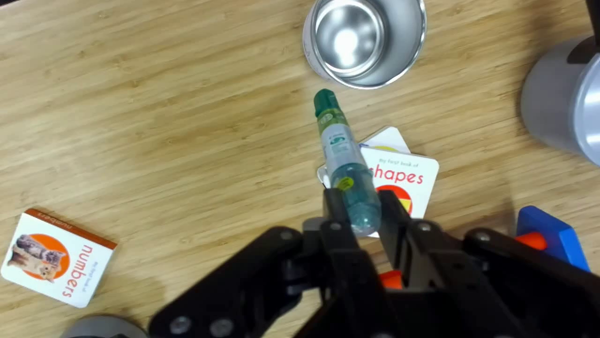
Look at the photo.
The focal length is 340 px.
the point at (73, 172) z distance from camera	37.1 cm
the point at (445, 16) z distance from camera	35.0 cm
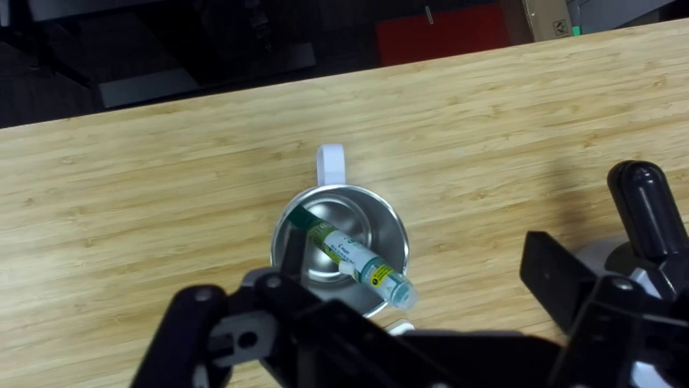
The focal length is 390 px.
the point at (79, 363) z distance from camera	31.8 cm
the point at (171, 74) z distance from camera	113.8 cm
